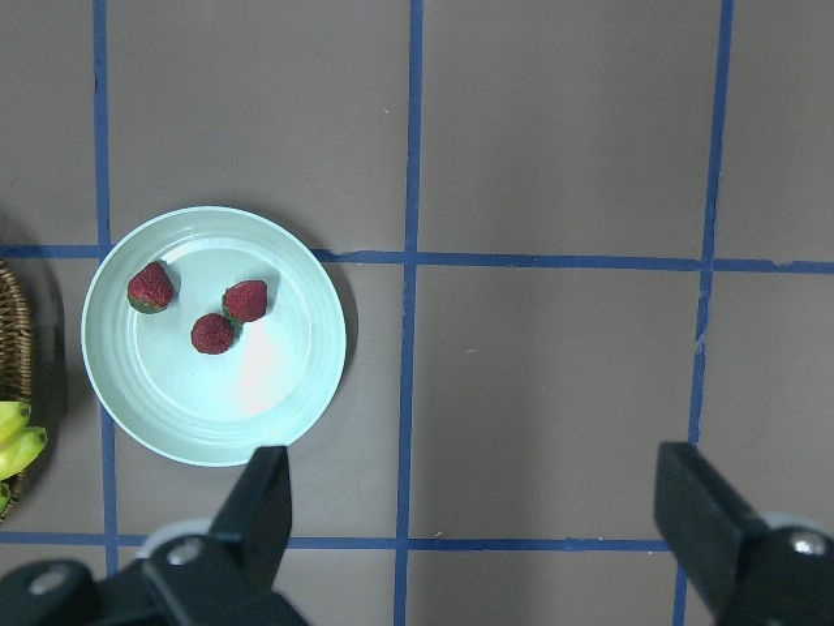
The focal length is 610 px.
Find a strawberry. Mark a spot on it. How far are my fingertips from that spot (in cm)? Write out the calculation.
Where the fingertips would meet: pixel (471, 459), depth ≈ 15.9 cm
Strawberry: pixel (149, 287), depth ≈ 45.2 cm
Ahead = object depth − fingertip depth = 45.2 − 15.9 = 29.3 cm
Right of the fingertips ≈ -21.8 cm
Down from the fingertips ≈ -5.6 cm
Total distance = √(ahead² + right² + down²) = √(29.3² + (-21.8)² + (-5.6)²) = 36.9 cm
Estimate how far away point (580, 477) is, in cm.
50.7
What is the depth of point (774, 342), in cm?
50.1
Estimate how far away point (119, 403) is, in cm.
46.9
